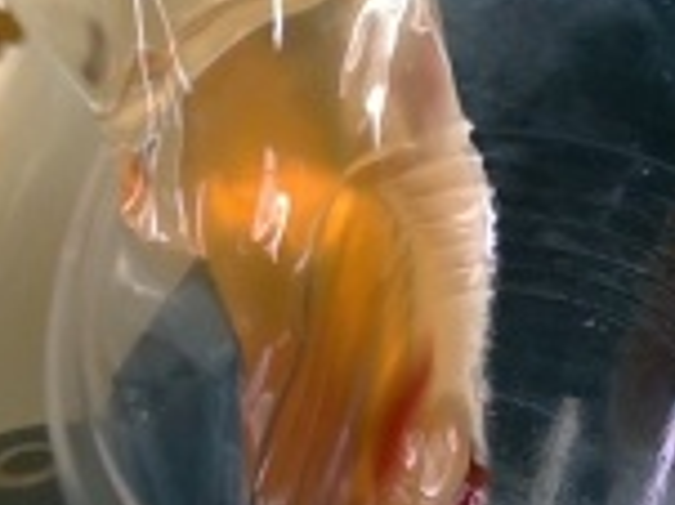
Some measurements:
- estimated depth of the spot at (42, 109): 5 inches
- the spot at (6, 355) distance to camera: 5 inches
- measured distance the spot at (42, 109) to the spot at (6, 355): 1 inch
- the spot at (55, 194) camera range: 5 inches
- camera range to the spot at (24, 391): 4 inches
